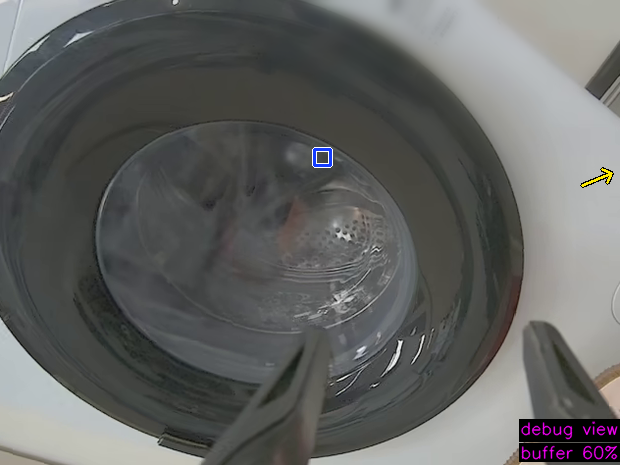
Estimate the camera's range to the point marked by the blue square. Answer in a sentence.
That's 44.4 cm.

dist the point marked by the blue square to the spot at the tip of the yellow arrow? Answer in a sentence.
It comes to 26.8 cm.

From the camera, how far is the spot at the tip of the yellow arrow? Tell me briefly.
Around 40.2 cm.

